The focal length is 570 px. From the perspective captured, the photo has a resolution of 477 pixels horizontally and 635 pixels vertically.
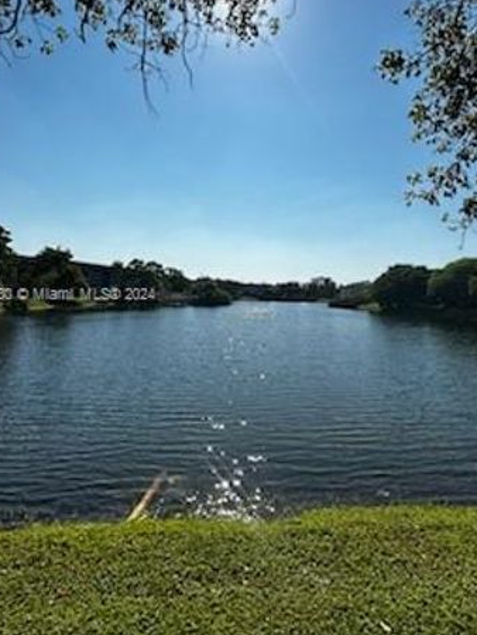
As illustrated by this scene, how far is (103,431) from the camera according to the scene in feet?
61.9

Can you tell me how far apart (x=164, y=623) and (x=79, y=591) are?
1.23m

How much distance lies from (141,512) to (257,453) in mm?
5655

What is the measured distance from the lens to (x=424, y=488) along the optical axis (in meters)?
13.3

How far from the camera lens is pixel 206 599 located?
18.2ft

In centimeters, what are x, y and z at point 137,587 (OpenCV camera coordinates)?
(-100, 270, 586)

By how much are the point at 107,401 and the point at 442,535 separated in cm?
1808

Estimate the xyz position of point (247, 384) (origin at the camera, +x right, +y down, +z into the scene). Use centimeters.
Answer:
(51, 339, 2896)

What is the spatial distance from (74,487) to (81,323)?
6305 centimetres

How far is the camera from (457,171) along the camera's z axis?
728 centimetres

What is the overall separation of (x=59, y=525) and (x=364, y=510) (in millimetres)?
5251

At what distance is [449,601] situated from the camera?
5.35 m

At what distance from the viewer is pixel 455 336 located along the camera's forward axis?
6182 centimetres

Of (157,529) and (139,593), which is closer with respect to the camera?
(139,593)

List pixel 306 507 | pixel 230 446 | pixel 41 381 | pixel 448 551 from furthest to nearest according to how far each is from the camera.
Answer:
pixel 41 381, pixel 230 446, pixel 306 507, pixel 448 551

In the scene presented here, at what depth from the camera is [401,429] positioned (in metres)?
19.2

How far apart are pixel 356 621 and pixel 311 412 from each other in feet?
56.1

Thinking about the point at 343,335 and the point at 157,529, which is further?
the point at 343,335

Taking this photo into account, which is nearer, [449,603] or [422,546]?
[449,603]

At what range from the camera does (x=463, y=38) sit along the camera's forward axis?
6.35 m

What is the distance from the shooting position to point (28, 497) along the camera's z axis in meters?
12.8

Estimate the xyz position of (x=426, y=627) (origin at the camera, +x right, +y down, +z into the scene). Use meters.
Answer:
(1.61, 2.63, 4.81)

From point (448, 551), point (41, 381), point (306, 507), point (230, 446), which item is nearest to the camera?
point (448, 551)
